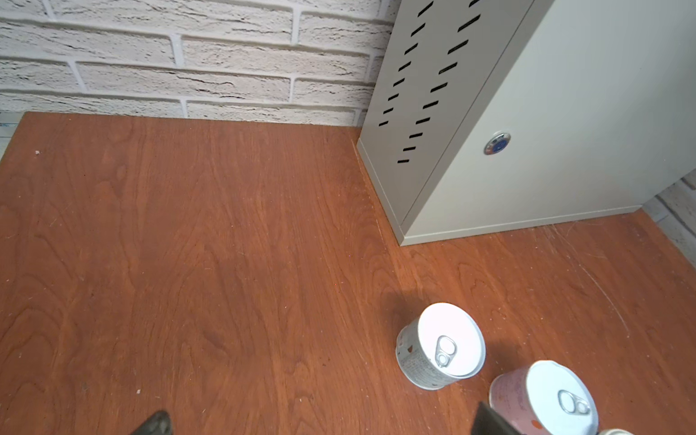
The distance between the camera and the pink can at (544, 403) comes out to 30.5 cm.
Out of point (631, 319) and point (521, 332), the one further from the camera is point (631, 319).
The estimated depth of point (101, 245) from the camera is 34.6 cm.
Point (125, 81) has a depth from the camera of 46.9 cm.
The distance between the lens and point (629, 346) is 45.4 cm.
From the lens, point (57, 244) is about 33.3 cm away.
